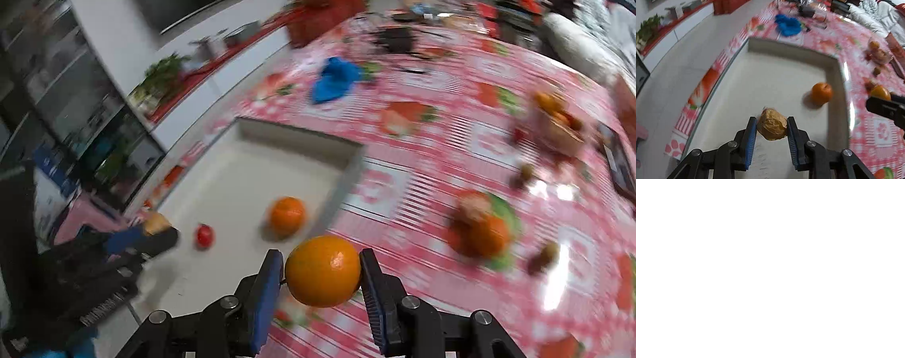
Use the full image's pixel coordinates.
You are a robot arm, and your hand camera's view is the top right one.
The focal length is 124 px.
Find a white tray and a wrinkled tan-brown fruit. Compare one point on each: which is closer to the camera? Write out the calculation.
White tray: pixel (794, 57), depth ≈ 26.1 cm
Wrinkled tan-brown fruit: pixel (772, 128), depth ≈ 10.2 cm
Comparison: 10.2 < 26.1
Closer to the camera: wrinkled tan-brown fruit
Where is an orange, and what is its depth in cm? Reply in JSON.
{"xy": [821, 93], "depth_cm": 18.3}
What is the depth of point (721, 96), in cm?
19.3
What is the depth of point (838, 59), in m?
0.233
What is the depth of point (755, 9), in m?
1.851
